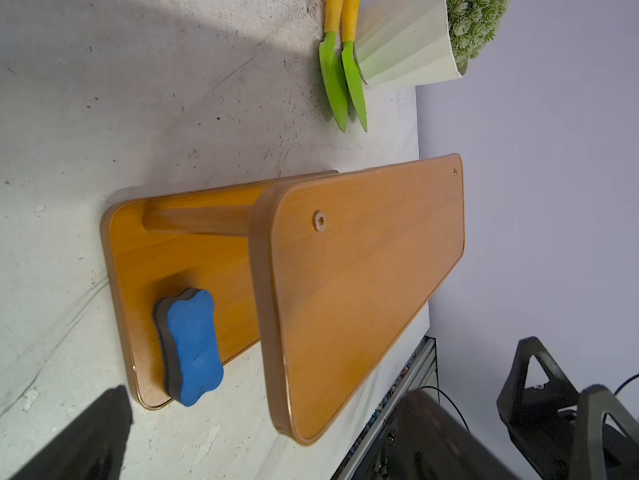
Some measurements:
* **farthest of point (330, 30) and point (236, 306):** point (330, 30)
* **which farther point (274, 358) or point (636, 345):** point (636, 345)
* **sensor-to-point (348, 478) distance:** 18.1 inches
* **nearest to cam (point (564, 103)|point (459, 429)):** point (459, 429)
